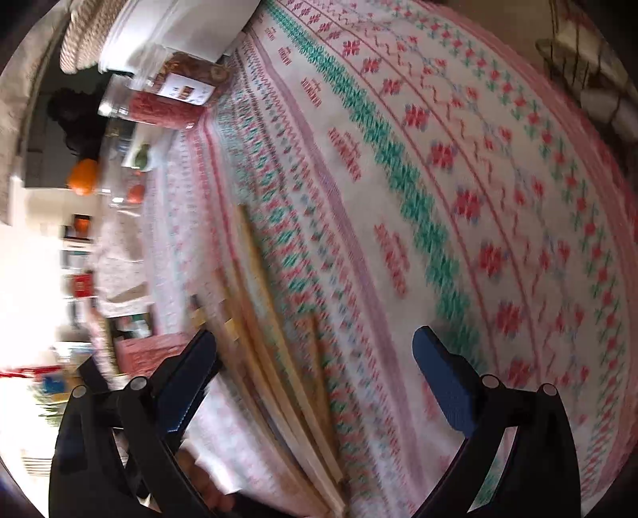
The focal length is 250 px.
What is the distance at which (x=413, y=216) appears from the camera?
0.375ft

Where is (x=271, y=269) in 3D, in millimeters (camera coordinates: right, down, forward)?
(-32, 5, 181)

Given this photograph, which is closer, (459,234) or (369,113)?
(459,234)

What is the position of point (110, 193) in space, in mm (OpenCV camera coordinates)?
(-465, -159, 398)

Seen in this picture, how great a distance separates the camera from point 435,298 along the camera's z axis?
10.8 centimetres

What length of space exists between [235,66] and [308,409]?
36.7cm

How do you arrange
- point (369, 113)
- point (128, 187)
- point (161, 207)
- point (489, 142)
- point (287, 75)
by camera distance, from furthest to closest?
point (128, 187) > point (161, 207) > point (287, 75) > point (369, 113) > point (489, 142)

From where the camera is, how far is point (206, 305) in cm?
25.4

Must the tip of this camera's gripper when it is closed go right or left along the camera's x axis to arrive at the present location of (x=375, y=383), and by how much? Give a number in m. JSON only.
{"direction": "right", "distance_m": 0.034}

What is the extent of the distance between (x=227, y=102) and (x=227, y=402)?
0.349 m

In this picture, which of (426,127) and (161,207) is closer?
(426,127)

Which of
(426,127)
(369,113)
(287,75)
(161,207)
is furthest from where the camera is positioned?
(161,207)

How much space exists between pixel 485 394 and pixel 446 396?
0.018 meters

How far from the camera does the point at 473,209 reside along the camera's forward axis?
0.307 ft

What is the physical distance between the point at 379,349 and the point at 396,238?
6.1 cm

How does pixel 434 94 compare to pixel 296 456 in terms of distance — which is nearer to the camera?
pixel 434 94

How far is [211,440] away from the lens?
0.967 ft

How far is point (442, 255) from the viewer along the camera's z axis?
0.345ft

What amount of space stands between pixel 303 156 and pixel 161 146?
346mm

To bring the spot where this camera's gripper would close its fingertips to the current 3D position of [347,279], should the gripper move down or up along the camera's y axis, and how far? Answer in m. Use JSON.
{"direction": "up", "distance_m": 0.027}

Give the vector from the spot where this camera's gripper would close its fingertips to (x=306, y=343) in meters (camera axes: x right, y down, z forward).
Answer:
(-0.007, 0.019, 0.033)

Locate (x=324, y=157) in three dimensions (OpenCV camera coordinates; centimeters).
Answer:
(0.6, -6.7, 14.7)

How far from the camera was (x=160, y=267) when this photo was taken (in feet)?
1.186

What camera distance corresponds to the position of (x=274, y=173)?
0.176 metres

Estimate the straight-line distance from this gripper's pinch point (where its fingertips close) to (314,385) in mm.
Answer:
58

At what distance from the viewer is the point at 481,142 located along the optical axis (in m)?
0.086

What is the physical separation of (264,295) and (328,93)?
157 mm
